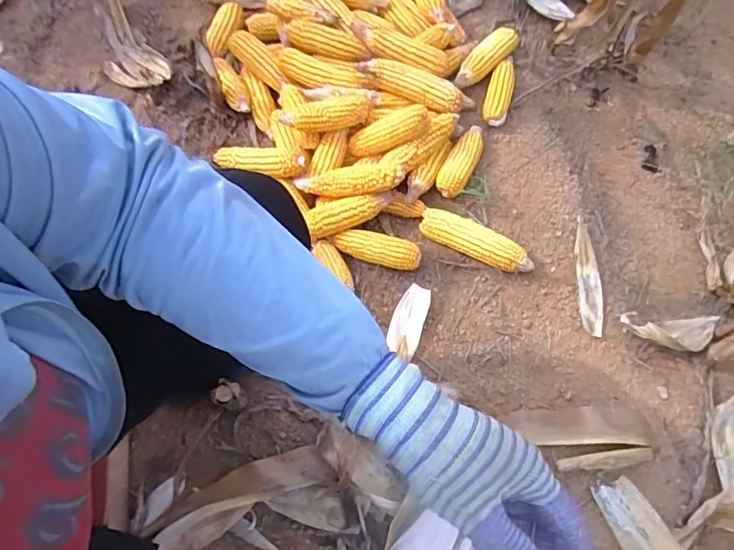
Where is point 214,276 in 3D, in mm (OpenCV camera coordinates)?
(-93, 1, 308)

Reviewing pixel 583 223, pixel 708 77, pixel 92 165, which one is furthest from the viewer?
pixel 708 77

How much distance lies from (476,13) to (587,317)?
63.3 centimetres

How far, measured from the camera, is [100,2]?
34.95 inches

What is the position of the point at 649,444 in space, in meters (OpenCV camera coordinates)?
(0.394, 0.236, 0.705)

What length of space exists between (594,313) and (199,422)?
0.63m

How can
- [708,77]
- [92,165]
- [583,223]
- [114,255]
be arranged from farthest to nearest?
[708,77]
[583,223]
[114,255]
[92,165]

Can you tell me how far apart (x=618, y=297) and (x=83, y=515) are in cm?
80.9

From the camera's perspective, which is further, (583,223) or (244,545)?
(583,223)

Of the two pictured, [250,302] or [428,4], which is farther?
[428,4]

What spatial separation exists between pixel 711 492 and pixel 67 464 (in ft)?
2.69

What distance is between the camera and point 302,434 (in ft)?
2.42

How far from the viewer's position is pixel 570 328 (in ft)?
2.71

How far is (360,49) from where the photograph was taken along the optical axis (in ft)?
2.89

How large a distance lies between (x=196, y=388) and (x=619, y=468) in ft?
2.04

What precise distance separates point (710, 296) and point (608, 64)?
0.50m

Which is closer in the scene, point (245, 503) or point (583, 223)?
point (245, 503)

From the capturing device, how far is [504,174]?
0.92 m

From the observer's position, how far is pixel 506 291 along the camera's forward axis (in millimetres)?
848

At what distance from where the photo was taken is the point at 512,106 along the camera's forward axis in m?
0.95

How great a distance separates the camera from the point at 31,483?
0.26 m

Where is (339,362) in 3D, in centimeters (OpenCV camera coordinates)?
(-1.6, 5.2, 29.7)

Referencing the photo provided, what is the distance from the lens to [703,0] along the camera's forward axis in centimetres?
103.8
